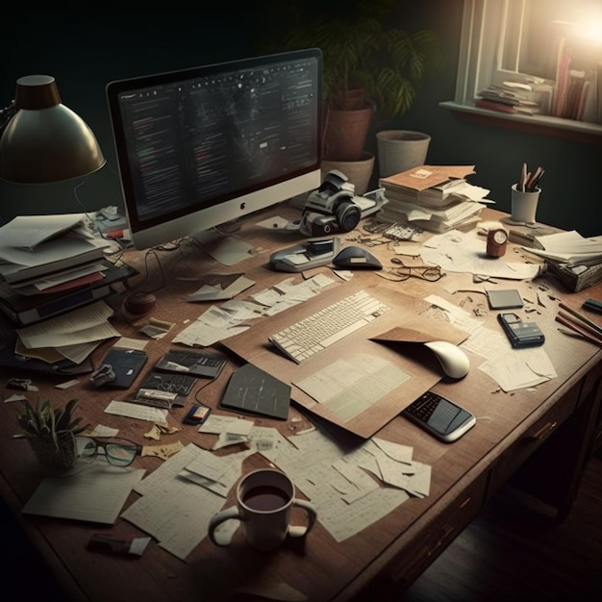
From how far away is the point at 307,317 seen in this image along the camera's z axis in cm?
157

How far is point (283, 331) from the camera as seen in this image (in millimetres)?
1511

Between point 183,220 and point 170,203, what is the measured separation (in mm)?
64

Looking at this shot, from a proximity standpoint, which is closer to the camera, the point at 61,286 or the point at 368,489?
the point at 368,489

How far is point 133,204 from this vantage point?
1.62 meters

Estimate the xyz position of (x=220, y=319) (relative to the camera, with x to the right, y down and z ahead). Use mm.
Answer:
(-200, 47, 1602)

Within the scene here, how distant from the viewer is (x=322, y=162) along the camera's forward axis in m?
2.59

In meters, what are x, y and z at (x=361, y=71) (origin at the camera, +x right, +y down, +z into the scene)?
(0.25, -0.97, 2.72)

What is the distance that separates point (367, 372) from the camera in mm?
1370

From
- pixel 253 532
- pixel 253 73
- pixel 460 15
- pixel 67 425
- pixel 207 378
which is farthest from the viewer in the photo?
pixel 460 15

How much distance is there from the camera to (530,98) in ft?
8.47

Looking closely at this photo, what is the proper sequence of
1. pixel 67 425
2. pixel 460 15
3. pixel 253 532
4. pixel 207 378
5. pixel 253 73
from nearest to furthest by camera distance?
pixel 253 532
pixel 67 425
pixel 207 378
pixel 253 73
pixel 460 15

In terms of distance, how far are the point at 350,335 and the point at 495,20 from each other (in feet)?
6.04

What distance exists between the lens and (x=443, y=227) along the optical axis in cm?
207

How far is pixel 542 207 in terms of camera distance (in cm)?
269

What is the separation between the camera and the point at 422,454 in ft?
3.86

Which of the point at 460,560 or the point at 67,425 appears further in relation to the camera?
the point at 460,560

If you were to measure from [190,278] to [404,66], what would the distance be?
169 cm

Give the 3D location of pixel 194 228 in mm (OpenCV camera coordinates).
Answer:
(-297, -203, 1800)

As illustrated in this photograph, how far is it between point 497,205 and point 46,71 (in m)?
1.91

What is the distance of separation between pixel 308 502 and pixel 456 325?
704 millimetres

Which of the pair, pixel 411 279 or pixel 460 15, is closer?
pixel 411 279

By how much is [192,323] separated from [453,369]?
25.1 inches
